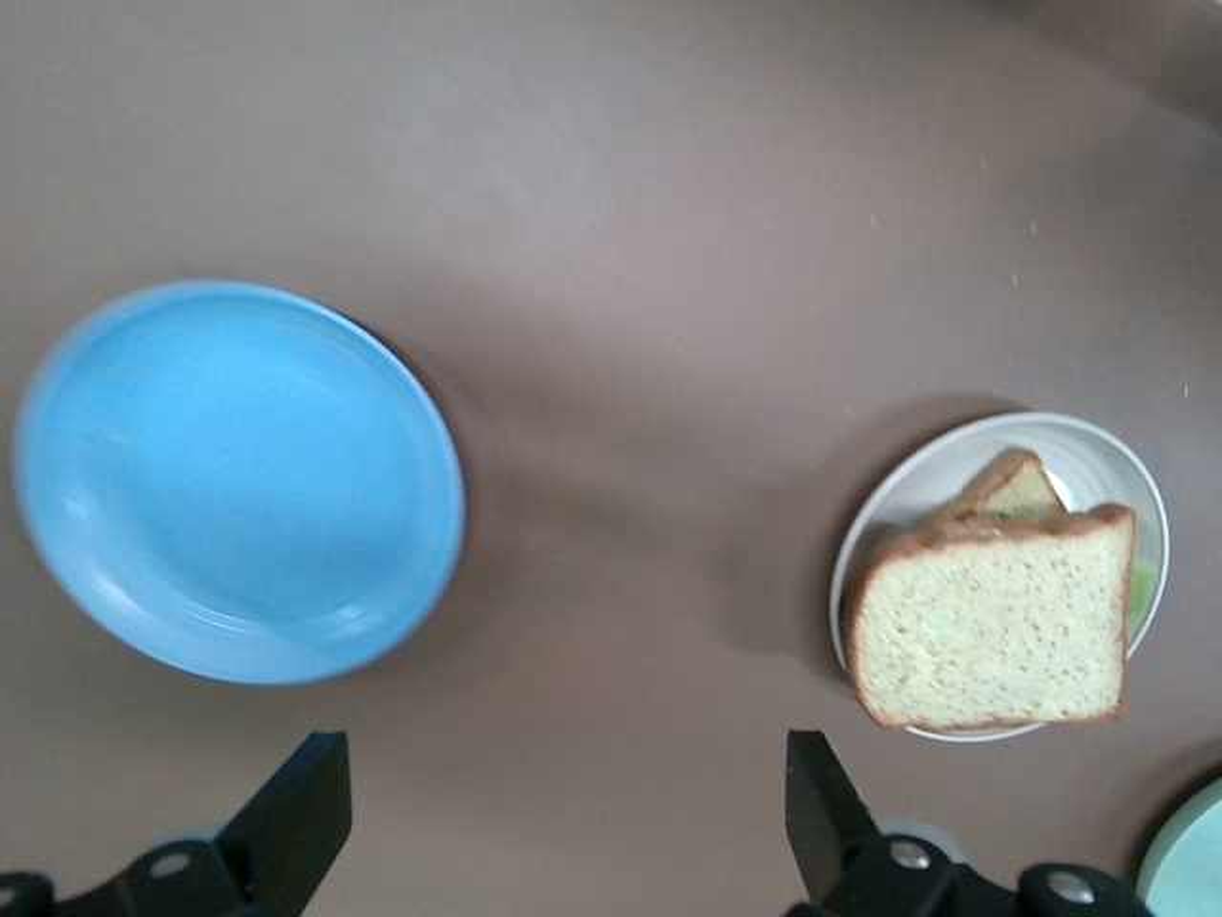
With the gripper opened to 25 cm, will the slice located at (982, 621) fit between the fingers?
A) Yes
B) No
A
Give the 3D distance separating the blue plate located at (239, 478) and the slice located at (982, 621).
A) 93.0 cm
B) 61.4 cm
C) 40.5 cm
C
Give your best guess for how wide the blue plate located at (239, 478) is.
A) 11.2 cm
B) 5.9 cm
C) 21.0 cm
C
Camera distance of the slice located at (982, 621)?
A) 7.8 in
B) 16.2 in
B
